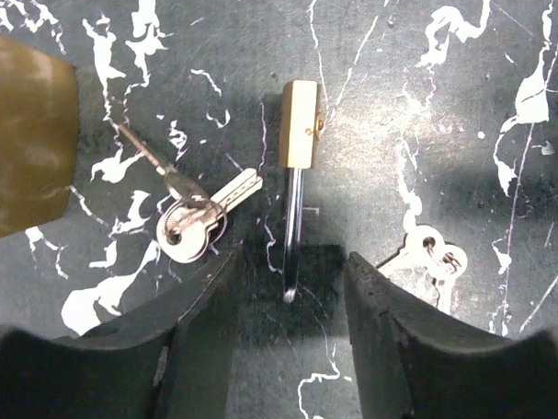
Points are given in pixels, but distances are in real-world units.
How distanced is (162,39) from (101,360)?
0.13 meters

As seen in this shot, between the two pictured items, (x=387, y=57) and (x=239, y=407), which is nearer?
(x=387, y=57)

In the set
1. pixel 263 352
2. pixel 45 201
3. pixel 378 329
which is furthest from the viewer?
pixel 263 352

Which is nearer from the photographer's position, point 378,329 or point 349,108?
point 378,329

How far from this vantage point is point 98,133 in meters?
0.15

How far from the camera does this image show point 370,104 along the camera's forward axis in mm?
146

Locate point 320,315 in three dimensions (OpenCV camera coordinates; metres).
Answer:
(0.017, 0.042, 0.158)

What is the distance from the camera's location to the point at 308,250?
0.505 ft

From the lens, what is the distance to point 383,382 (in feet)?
0.28

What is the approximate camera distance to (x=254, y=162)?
14.9 cm

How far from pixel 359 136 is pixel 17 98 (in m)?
0.11

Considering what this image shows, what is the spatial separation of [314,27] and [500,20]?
6.9 centimetres

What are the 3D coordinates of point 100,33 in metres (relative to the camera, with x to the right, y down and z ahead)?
(-0.063, -0.062, 0.143)

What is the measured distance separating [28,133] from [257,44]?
7.9 cm

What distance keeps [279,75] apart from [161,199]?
0.06m

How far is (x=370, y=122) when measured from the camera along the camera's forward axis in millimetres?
147

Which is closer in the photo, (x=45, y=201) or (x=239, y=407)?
(x=45, y=201)

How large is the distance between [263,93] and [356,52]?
1.45 inches

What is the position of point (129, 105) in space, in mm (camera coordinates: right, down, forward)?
(-54, -38, 147)

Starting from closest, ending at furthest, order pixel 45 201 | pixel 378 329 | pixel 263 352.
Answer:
pixel 378 329 → pixel 45 201 → pixel 263 352

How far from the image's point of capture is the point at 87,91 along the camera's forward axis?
0.15m

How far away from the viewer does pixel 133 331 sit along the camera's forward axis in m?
0.08

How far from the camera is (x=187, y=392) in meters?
0.08
